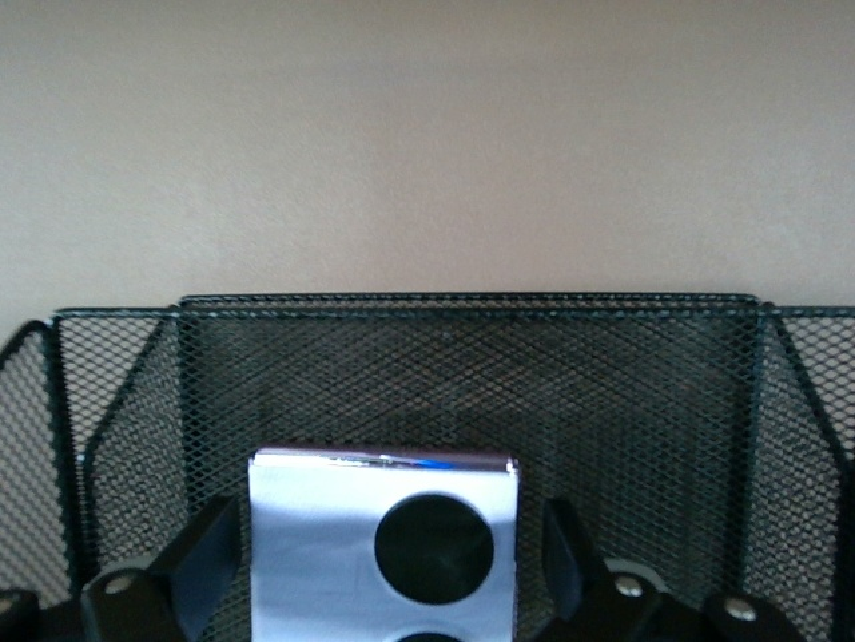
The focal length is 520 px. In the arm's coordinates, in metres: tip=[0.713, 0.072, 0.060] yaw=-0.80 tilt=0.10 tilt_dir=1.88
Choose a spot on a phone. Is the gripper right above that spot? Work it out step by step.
Phone: pixel (322, 537)
Going straight down, the gripper lands at: (396, 511)
Gap right in the picture ≈ -0.017 m
Gap up in the picture ≈ 0.003 m
Picture right, in the arm's axes = (cos(yaw), sin(yaw)) = (cos(-0.80), sin(-0.80)) = (0.697, -0.717)
Picture up, in the arm's axes = (-sin(yaw), cos(yaw)) = (0.717, 0.697)
Move = gap right × picture right + gap up × picture up = -0.017 × (0.697, -0.717) + 0.003 × (0.717, 0.697) = (-0.010, 0.014) m
Target = tip + move = (0.713, 0.072) + (-0.010, 0.014) = (0.703, 0.086) m
Distance to move = √((-0.010)² + 0.014²) = 0.017 m
Lined up (within 0.02 m)? 0.017 < 0.02, so yes
